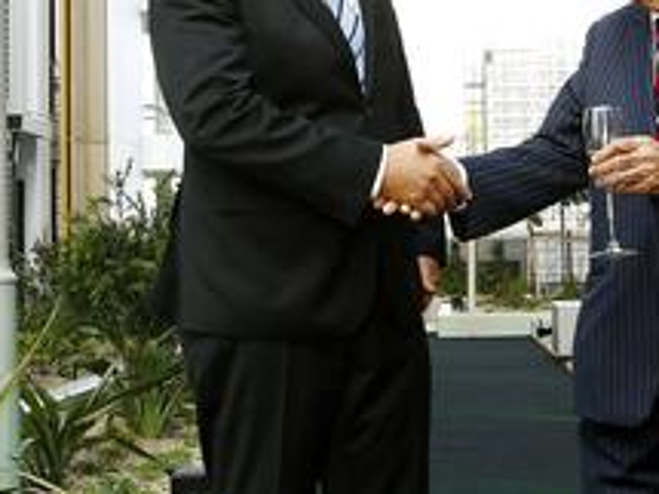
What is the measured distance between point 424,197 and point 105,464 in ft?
16.6

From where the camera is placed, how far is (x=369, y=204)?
8.18 ft

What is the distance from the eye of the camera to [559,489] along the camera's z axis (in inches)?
264

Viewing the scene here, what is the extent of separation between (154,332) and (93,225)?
1.25 metres

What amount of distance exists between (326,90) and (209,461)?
0.78 meters

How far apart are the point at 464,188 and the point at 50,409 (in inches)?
170

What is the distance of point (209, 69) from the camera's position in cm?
253

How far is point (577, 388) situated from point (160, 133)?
29519 mm

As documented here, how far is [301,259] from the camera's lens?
2575 millimetres

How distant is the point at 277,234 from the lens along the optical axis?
8.49 ft

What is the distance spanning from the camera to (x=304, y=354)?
8.56 feet

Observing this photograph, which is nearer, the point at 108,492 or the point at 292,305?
the point at 292,305

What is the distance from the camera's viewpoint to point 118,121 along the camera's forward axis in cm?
2686

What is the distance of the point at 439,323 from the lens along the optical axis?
2164 cm

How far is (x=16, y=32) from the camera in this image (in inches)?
836

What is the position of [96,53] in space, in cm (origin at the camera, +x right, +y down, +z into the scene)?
(-383, -319, 2284)

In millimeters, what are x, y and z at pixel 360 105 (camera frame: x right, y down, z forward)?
(65, -285, 2735)

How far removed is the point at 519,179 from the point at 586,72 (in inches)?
10.5

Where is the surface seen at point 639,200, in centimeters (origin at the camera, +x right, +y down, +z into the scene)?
(60, -9, 255)
